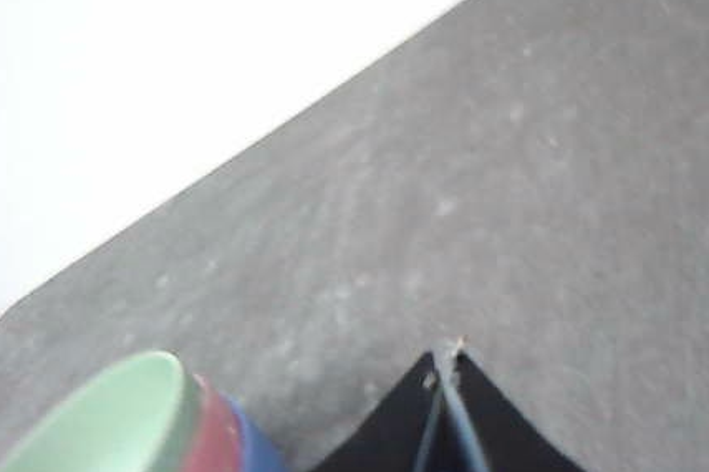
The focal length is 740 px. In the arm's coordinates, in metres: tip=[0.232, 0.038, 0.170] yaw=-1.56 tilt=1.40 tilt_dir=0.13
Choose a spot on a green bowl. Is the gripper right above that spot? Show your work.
Green bowl: pixel (68, 467)
Going straight down, the gripper lands: below the picture
Error right in the picture ≈ -0.279 m
Error up in the picture ≈ 0.164 m
Picture right, in the arm's axes = (cos(yaw), sin(yaw)) = (cos(-1.56), sin(-1.56)) = (0.011, -1.000)
Picture up, in the arm's axes = (-sin(yaw), cos(yaw)) = (1.000, 0.011)
Move = error right × picture right + error up × picture up = -0.279 × (0.011, -1.000) + 0.164 × (1.000, 0.011) = (0.161, 0.281) m
Target = tip + move = (0.232, 0.038) + (0.161, 0.281) = (0.393, 0.319) m
Distance to move = √(0.161² + 0.281²) = 0.324 m
Lined up (within 0.02 m)? 0.324 ≥ 0.02, so no
